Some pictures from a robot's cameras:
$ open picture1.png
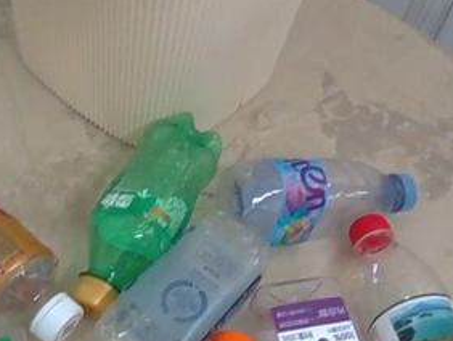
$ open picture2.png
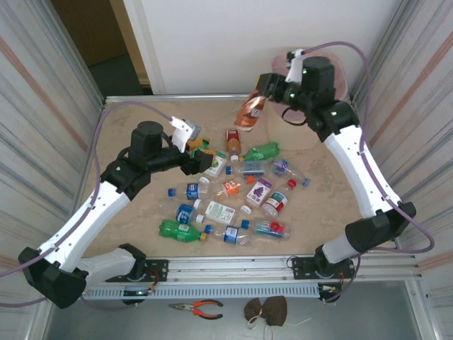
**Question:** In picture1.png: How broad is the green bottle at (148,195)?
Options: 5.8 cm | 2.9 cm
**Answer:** 5.8 cm

